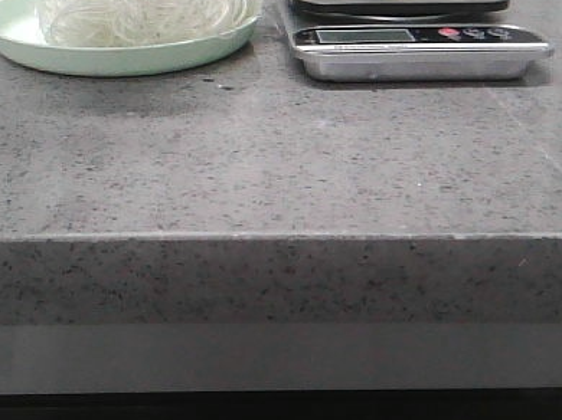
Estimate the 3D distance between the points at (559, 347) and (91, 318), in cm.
19.7
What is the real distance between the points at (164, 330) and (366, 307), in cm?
8.5
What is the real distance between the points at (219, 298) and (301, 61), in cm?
16.4
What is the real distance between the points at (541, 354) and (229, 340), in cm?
13.4
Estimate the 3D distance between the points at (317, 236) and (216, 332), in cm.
7.0
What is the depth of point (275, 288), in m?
0.268
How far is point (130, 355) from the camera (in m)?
0.301
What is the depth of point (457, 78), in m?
0.393
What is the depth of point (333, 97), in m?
0.393
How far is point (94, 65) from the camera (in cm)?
39.4
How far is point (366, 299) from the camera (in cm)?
27.0
